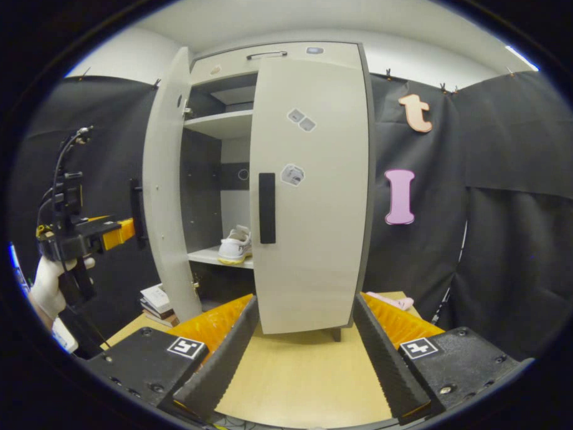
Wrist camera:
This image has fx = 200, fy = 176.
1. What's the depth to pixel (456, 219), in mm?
Estimated at 808 mm.
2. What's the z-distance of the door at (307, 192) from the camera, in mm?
That's 407 mm.
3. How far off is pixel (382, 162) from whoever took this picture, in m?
0.905 m, roughly.
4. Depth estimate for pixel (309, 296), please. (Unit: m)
Estimated at 0.455 m.
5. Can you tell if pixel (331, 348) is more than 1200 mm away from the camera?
no
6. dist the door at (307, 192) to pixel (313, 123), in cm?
About 16.9 cm, straight-line.
